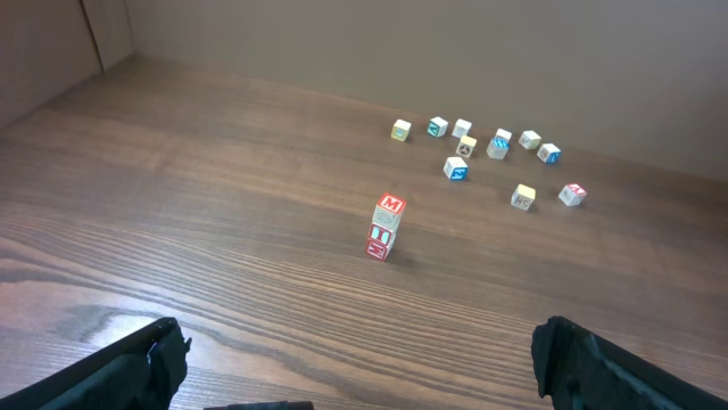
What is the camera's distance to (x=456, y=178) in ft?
2.273

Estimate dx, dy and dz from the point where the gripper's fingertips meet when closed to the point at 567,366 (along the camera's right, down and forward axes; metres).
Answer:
(0.047, 0.003, -0.012)

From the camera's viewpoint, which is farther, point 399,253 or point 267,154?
point 267,154

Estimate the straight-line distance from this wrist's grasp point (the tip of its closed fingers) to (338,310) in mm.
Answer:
369

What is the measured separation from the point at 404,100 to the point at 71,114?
25.58 inches

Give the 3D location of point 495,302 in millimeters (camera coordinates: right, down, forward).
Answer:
(178, 130, 500)

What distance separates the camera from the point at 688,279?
0.603m

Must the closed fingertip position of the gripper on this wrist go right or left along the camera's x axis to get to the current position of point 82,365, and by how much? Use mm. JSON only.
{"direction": "left", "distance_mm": 51}

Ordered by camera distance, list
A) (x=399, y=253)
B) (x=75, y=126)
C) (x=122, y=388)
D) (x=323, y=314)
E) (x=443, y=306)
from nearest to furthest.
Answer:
(x=122, y=388) → (x=323, y=314) → (x=443, y=306) → (x=399, y=253) → (x=75, y=126)

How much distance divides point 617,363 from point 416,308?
41.6 centimetres

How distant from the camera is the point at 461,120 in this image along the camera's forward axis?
808 mm

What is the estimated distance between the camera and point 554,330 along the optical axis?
8.9cm

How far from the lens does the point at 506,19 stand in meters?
0.716

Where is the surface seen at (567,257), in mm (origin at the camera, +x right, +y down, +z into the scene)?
(326, 83, 590)

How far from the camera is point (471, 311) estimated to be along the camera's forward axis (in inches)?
18.98

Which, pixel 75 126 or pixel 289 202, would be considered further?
pixel 75 126

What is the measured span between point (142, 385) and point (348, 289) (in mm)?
400

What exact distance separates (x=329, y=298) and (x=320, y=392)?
4.38 inches

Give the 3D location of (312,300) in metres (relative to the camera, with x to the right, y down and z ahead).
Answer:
(-0.064, 0.115, 0.454)

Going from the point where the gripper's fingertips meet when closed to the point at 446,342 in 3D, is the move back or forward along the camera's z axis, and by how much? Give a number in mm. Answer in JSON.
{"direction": "forward", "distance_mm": 349}

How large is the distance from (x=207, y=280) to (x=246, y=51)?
583 millimetres

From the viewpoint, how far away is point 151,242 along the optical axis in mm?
474

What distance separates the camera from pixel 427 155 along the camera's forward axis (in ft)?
2.424

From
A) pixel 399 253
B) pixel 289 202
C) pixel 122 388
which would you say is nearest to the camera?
pixel 122 388

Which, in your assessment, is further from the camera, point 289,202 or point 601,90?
point 601,90

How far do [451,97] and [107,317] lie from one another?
2.446 feet

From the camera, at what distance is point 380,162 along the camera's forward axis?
69.4 cm
